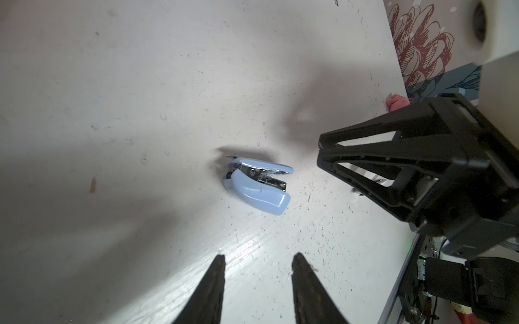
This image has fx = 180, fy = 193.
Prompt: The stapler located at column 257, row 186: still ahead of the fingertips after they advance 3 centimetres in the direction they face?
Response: yep

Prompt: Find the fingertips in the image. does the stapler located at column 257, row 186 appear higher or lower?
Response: higher

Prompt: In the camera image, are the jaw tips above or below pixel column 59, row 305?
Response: above

